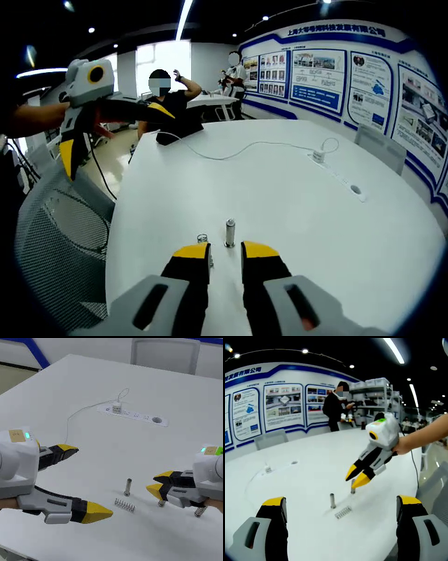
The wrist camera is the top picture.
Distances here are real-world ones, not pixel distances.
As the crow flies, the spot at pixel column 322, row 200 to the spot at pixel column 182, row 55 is 4.803 m.
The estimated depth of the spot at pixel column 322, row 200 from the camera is 0.278 m.
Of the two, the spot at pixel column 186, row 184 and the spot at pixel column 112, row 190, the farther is the spot at pixel column 112, row 190.
